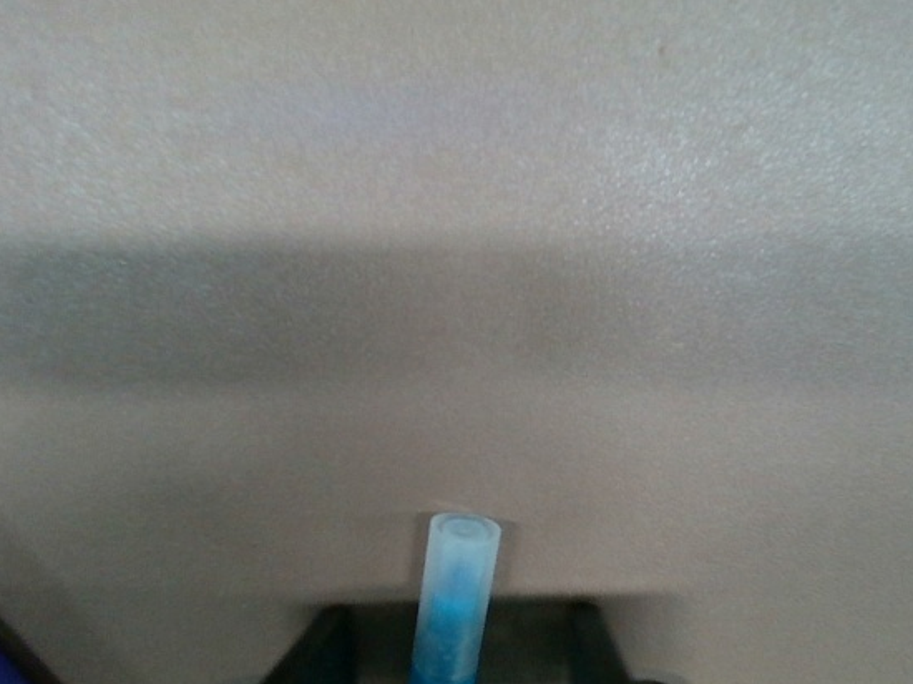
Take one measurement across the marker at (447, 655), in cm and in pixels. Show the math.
Physical size ≈ 1.5 cm
Opposite edges: (412, 650), (479, 661)
Size in the image = sqrt((479 - 412)^2 + (661 - 650)^2) = 68 px
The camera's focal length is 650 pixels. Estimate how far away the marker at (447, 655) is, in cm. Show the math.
Depth = focal length * physical size / size in the image = 650 * 1.5 / 68 = 14.3 cm
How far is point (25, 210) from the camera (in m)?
0.13
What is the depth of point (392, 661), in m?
0.15
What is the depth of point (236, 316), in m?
0.13
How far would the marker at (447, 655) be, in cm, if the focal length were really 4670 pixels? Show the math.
Depth = focal length * physical size / size in the image = 4670 * 1.5 / 68 = 103.0 cm
